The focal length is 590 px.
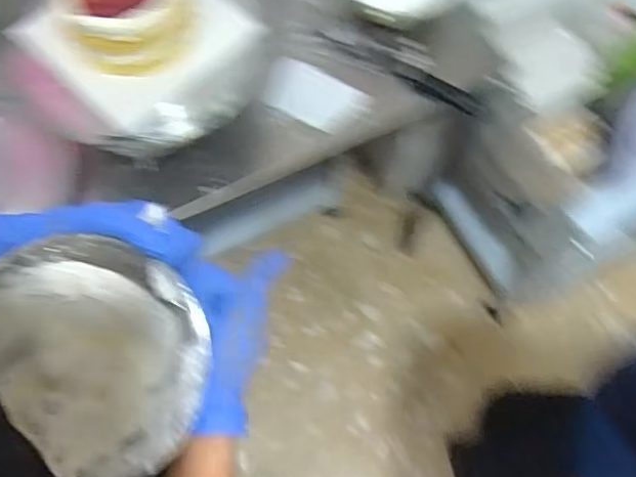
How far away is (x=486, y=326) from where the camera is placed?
1468 mm

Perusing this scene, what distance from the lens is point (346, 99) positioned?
840mm

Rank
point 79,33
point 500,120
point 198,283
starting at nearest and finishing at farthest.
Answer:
1. point 198,283
2. point 79,33
3. point 500,120

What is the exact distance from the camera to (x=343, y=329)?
1457mm

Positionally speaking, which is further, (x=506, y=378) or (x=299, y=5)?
(x=506, y=378)

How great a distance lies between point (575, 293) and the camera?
1404mm

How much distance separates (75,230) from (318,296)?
3.659 feet

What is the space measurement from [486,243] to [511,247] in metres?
0.072

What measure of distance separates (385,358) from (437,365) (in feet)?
0.420

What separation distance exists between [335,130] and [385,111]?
78mm

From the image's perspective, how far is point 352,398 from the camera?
139.3cm

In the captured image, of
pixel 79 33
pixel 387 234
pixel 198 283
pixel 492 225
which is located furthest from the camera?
pixel 387 234

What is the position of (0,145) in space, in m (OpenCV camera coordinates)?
(-0.465, -0.135, 0.840)

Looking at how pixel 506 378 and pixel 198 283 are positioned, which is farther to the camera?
pixel 506 378

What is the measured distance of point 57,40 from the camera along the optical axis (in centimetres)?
67.3

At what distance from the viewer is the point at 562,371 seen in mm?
1392

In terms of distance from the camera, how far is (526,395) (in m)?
1.318

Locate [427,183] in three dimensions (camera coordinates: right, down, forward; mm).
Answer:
(262, -132, 1437)

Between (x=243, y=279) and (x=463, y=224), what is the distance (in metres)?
1.084

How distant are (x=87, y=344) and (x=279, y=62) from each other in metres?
0.550

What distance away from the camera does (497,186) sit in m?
1.296

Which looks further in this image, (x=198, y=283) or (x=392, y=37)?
(x=392, y=37)

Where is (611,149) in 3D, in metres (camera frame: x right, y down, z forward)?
(0.463, -0.140, 0.959)
